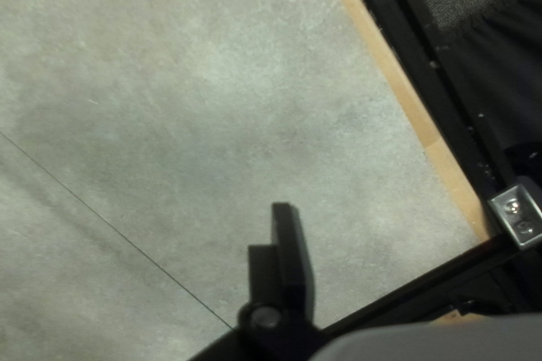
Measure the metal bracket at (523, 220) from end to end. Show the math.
Actual span ≈ 3.4 cm
Endpoints: (503, 190), (538, 242)
Span in the image = √((538 - 503)² + (242 - 190)²) = 63 px
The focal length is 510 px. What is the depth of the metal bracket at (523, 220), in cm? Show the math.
Depth = focal length · actual span / span in the image = 510 · 3.4 / 63 = 27.5 cm
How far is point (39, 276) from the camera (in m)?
0.300
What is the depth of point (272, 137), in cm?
25.5
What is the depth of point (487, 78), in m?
0.897
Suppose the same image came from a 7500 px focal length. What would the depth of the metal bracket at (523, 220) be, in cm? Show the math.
Depth = focal length · actual span / span in the image = 7500 · 3.4 / 63 = 404.8 cm
